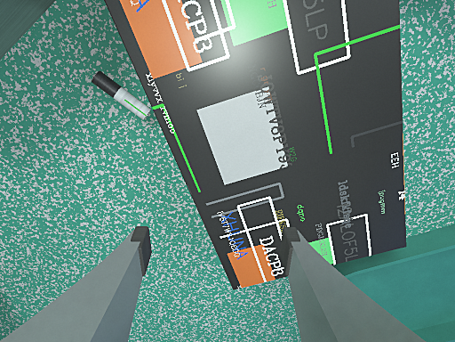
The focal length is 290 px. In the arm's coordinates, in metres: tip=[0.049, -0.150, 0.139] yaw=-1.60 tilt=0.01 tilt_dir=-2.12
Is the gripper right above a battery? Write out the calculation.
Battery: pixel (120, 94)
Where the gripper would land: (216, 175)
Gap right in the picture ~ -0.070 m
Gap up in the picture ~ 0.044 m
Picture right, in the arm's axes = (cos(yaw), sin(yaw)) = (cos(-1.60), sin(-1.60)) = (-0.029, -1.000)
Picture up, in the arm's axes = (-sin(yaw), cos(yaw)) = (1.000, -0.029)
Move = gap right * picture right + gap up * picture up = -0.070 * (-0.029, -1.000) + 0.044 * (1.000, -0.029) = (0.046, 0.069) m
Goal = tip + move = (0.049, -0.150) + (0.046, 0.069) = (0.095, -0.081) m
Distance to move = sqrt(0.046**2 + 0.069**2) = 0.083 m
Lined up (within 0.02 m)? 0.083 >= 0.02, so no
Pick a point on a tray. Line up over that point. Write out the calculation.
Tray: pixel (413, 282)
Where the gripper would land: (216, 175)
Gap right in the picture ~ 0.224 m
Gap up in the picture ~ -0.162 m
Picture right, in the arm's axes = (cos(yaw), sin(yaw)) = (cos(-1.60), sin(-1.60)) = (-0.029, -1.000)
Picture up, in the arm's axes = (-sin(yaw), cos(yaw)) = (1.000, -0.029)
Move = gap right * picture right + gap up * picture up = 0.224 * (-0.029, -1.000) + (-0.162) * (1.000, -0.029) = (-0.168, -0.219) m
Goal = tip + move = (0.049, -0.150) + (-0.168, -0.219) = (-0.119, -0.369) m
Distance to move = sqrt((-0.168)**2 + (-0.219)**2) = 0.276 m
Lined up before moving (within 0.02 m)? 0.276 >= 0.02, so no
